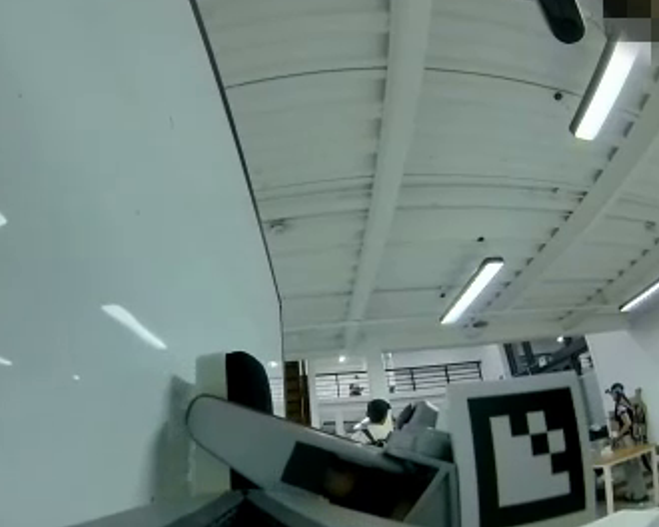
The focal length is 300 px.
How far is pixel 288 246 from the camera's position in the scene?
9.302 feet

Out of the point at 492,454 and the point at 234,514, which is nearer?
the point at 234,514

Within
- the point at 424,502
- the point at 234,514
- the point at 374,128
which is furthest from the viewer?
the point at 374,128

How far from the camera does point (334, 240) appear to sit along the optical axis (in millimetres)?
2834

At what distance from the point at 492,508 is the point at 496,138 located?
246.9 centimetres

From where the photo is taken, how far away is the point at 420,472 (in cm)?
10.5

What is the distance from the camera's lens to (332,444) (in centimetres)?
11.4

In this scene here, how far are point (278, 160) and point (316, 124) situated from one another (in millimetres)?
361

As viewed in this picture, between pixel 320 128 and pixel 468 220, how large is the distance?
5.012 feet

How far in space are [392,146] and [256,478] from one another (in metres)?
2.176

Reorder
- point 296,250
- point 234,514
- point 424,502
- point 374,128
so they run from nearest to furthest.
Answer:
point 234,514
point 424,502
point 374,128
point 296,250

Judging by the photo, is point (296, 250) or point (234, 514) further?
point (296, 250)

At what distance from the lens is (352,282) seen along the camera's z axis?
336.6 cm

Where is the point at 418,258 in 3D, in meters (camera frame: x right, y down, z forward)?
(0.862, -0.064, 3.066)

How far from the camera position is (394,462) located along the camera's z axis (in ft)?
0.359

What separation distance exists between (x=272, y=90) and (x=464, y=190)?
1.572 meters

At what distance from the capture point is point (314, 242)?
111.41 inches

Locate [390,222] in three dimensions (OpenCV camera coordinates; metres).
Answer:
(0.501, -0.341, 2.625)

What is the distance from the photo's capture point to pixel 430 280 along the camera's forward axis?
338.7 centimetres

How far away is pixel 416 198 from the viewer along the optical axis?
2.450 m

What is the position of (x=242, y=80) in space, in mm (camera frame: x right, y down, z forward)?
(-411, -1018, 1574)

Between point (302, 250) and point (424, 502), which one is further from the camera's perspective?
point (302, 250)

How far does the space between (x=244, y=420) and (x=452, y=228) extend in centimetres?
291.0
